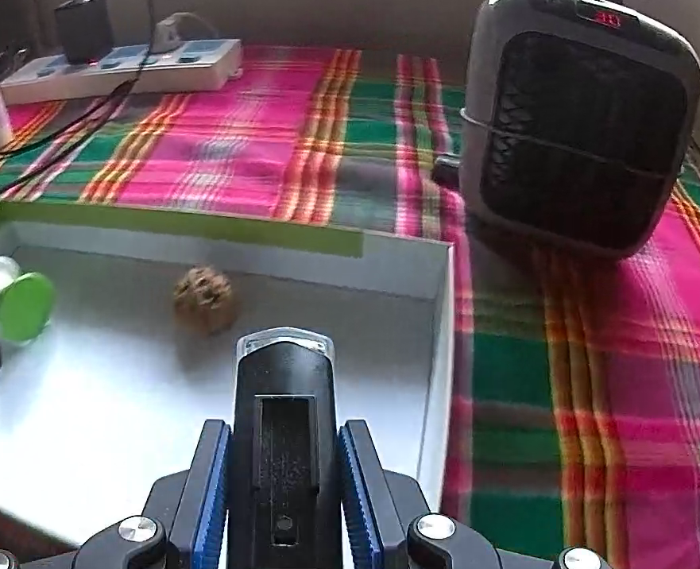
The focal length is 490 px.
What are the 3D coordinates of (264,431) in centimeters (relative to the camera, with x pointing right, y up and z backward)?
(-1.9, -3.3, -10.5)

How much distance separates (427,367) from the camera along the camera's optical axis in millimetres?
198

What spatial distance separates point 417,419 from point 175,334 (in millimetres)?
109

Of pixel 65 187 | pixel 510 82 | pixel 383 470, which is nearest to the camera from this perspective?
pixel 383 470

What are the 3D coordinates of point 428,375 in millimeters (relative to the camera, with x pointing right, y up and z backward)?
(32, -36, -195)

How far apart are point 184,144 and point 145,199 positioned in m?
0.07

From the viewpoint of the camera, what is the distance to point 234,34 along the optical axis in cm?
52.8

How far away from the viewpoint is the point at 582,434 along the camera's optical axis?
18.0cm

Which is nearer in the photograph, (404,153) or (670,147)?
(670,147)

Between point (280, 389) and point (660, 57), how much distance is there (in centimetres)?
21.2

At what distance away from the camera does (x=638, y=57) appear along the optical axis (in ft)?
0.57

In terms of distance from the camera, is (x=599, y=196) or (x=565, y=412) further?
(x=599, y=196)

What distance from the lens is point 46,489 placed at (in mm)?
148

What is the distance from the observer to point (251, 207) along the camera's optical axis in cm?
26.9

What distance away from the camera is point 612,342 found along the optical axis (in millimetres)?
215

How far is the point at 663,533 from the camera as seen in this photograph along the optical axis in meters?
0.15

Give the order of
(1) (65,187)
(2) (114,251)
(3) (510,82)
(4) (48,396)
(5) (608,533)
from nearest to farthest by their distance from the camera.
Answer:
(5) (608,533)
(4) (48,396)
(3) (510,82)
(2) (114,251)
(1) (65,187)

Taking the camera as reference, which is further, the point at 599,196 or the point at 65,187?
the point at 65,187

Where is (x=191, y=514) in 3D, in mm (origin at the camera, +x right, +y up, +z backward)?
(-28, -41, -78)

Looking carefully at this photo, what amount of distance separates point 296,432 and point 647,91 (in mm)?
206

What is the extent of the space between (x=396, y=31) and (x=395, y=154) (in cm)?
27.8

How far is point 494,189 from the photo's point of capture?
240mm

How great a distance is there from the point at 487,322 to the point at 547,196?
0.236ft
